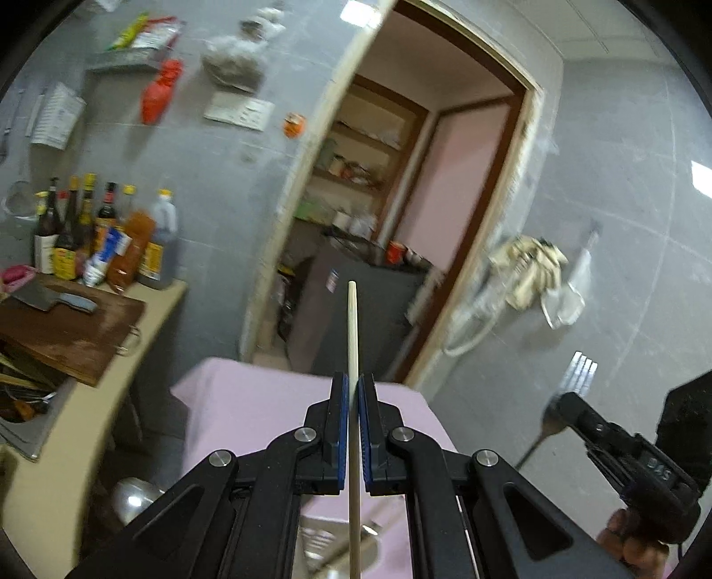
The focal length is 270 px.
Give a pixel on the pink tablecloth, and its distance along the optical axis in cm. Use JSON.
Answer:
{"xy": [249, 401], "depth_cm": 41.3}

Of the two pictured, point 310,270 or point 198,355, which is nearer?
point 198,355

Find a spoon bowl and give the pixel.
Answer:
(134, 497)

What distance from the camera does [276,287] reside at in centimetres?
172.8

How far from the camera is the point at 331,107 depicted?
59.9cm

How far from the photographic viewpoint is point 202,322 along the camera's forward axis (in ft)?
2.483

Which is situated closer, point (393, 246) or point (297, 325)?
point (393, 246)

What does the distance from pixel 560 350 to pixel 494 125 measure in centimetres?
122.3

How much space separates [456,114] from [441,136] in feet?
0.699

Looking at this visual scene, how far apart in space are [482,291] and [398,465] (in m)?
0.961

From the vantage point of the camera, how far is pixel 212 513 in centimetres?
4.5

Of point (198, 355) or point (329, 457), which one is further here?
point (198, 355)

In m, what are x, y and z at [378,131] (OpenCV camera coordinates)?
(0.217, -1.411, 1.818)

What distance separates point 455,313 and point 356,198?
1425 mm

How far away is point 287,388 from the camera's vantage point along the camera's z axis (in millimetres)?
482

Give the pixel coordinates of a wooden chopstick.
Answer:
(352, 339)

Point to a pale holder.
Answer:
(338,548)

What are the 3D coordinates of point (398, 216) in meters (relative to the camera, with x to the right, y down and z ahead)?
(0.349, -0.704, 1.945)

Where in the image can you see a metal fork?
(574, 379)

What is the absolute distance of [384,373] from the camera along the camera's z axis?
154.7cm

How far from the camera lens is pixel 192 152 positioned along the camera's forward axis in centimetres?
54.0

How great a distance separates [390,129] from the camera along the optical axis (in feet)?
6.018
